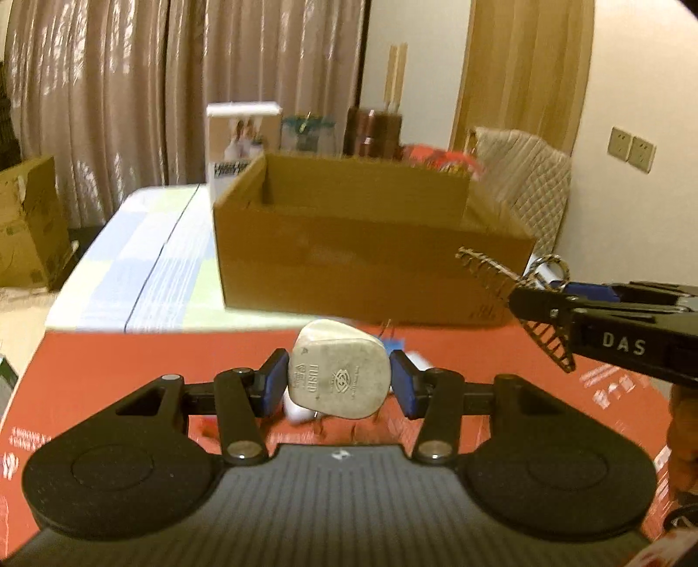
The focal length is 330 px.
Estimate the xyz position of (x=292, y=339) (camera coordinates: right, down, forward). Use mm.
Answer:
(-52, 67, 343)

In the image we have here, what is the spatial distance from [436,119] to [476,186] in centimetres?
44.9

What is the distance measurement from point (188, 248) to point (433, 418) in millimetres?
472

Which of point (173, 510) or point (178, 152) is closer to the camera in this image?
point (173, 510)

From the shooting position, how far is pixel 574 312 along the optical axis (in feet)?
0.380

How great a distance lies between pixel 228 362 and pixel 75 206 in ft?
5.435

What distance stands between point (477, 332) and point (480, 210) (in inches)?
7.12

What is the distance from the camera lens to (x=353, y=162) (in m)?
0.472

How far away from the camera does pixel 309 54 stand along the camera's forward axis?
119.0 centimetres

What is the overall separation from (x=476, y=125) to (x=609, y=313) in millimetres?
777

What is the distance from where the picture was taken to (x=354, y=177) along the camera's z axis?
19.12 inches

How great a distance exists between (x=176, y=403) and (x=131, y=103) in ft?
5.255

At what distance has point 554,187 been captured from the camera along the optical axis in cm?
80.8

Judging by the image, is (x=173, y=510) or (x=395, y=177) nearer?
(x=173, y=510)

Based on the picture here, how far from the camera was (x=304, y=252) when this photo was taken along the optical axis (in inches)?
12.44

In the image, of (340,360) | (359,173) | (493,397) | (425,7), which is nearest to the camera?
(493,397)

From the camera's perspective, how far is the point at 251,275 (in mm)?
332

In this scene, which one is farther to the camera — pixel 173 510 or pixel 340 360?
pixel 340 360

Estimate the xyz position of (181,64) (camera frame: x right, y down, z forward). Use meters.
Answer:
(-0.669, -0.894, 1.031)

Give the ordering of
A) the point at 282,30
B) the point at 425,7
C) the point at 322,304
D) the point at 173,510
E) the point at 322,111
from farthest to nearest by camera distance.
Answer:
1. the point at 322,111
2. the point at 282,30
3. the point at 425,7
4. the point at 322,304
5. the point at 173,510

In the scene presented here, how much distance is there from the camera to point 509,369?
32.5 cm

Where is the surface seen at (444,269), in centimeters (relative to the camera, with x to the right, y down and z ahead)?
(10.7, -0.8, 32.7)

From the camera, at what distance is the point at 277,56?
118.2 cm
